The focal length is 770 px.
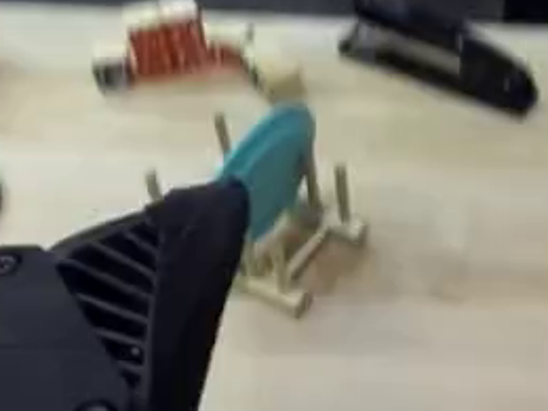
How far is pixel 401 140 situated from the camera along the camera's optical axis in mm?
602

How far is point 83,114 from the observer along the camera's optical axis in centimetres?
67.1

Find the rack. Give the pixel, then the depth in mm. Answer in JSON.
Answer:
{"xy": [279, 253], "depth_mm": 473}

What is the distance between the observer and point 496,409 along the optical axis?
44.1 cm

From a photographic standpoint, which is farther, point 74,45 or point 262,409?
point 74,45

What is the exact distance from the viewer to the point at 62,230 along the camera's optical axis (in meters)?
0.587

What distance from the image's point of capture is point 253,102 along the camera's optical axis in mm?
655

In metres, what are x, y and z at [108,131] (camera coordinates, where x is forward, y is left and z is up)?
(0.652, 0.130, 0.061)

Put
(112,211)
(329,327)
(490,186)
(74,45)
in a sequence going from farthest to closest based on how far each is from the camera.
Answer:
(74,45) > (112,211) > (490,186) > (329,327)

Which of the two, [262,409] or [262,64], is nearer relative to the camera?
[262,409]

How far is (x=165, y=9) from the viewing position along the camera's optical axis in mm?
658

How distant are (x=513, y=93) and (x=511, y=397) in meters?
0.257

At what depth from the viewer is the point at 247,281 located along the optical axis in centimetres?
51.1

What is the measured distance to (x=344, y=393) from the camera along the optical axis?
0.465m

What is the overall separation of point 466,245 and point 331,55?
24.3cm

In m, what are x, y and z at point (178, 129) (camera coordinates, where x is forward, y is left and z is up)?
(0.644, 0.075, 0.062)

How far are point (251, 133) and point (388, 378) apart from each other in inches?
6.55

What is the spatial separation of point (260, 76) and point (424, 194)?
0.574ft
